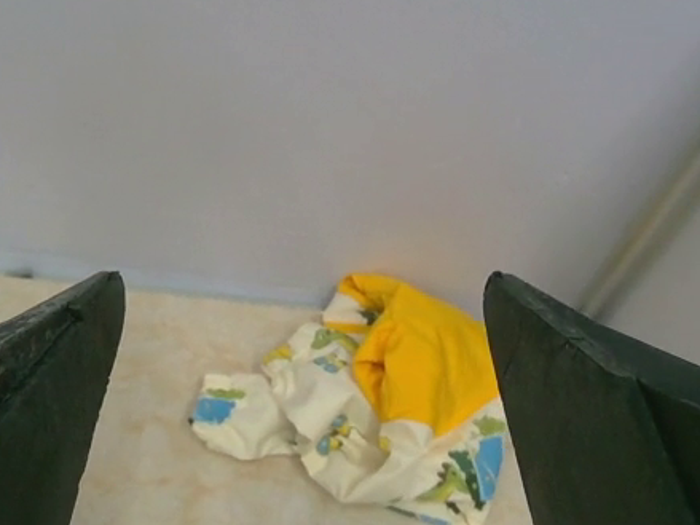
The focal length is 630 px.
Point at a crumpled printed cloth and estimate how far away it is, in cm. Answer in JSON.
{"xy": [385, 402], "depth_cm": 54.1}
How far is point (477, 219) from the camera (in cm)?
66.7
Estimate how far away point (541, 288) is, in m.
0.738
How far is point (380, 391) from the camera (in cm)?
56.0
